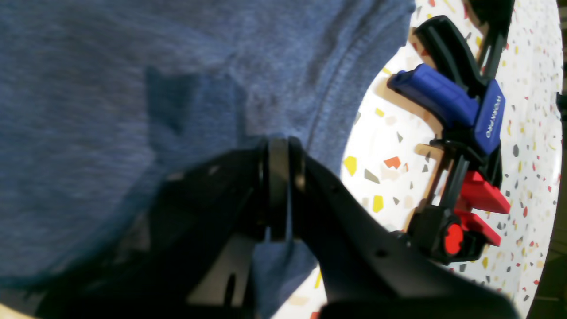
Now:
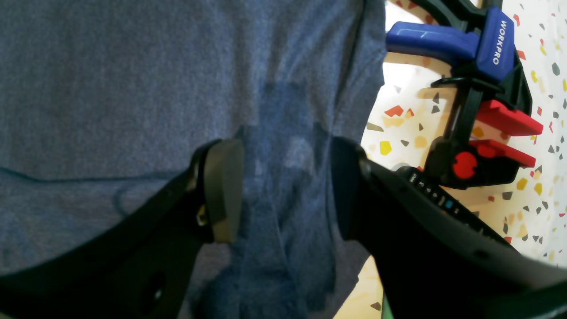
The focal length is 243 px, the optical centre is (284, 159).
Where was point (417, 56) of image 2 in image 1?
[420, 107]
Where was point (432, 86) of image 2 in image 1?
[430, 143]
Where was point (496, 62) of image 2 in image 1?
[488, 135]
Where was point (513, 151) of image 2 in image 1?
[488, 229]
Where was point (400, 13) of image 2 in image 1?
[414, 57]
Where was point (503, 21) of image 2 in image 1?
[498, 96]
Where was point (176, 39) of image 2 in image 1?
out of view
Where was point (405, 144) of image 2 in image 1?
[396, 202]
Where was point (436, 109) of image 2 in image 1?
[425, 168]
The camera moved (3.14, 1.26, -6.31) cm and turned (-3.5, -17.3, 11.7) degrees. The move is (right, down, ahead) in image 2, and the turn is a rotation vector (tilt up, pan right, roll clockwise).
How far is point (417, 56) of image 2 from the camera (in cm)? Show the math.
In image 1: (420, 107)
Lens distortion: small
Corrected for the turn = (420, 107) rotated by (3.5, 17.3, -11.7) degrees = (524, 32)
Shift in x = 524 - 417 = 107 px
Pixels from centre = 524 - 284 = 240 px
Depth = (focal length * move right - pixels from centre * move ahead) / shift = (243 * 3.14 - 240 * (-6.31)) / 107 = (763.02 - (-1514.4)) / 107 = 2277.42 / 107 = 21.3 cm
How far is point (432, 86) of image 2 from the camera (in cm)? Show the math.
In image 1: (430, 143)
Lens distortion: small
Corrected for the turn = (430, 143) rotated by (3.5, 17.3, -11.7) degrees = (548, 74)
Shift in x = 548 - 432 = 116 px
Pixels from centre = 548 - 284 = 264 px
Depth = (focal length * move right - pixels from centre * move ahead) / shift = (243 * 3.14 - 264 * (-6.31)) / 116 = (763.02 - (-1665.84)) / 116 = 2428.86 / 116 = 20.9 cm
